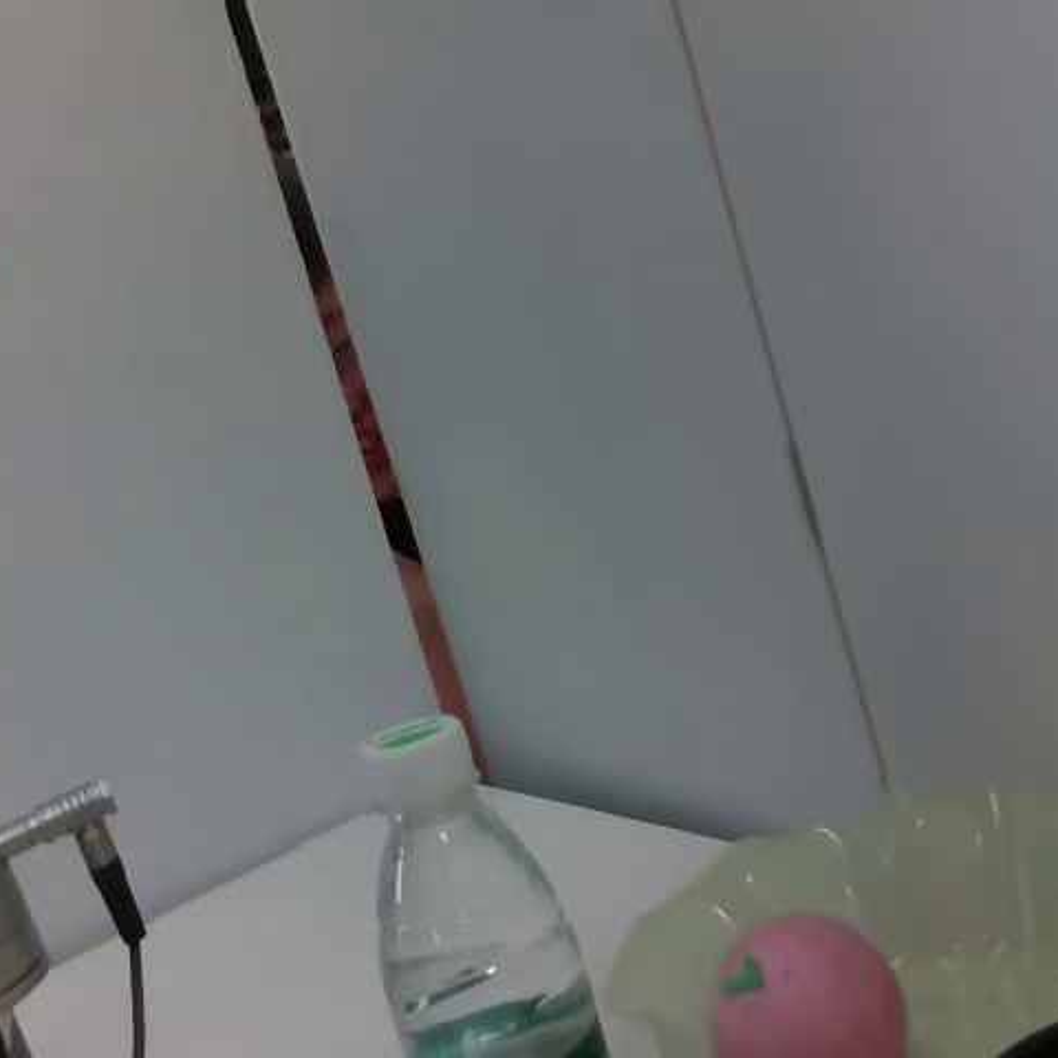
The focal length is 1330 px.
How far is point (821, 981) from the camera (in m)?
0.435
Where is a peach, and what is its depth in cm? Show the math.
Location: (805, 986)
Edges: (721, 986), (898, 986)
Apparent size = 898 - 721 = 177 px
Physical size ≈ 5.6 cm
Distance from the camera = focal length · physical size / apparent size = 1330 · 5.6 / 177 = 42.1 cm
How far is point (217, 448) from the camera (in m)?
0.867
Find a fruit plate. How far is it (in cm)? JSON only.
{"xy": [959, 869], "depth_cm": 51.6}
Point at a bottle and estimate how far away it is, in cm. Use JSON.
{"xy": [468, 926], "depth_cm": 39.2}
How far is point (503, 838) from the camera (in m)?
0.407
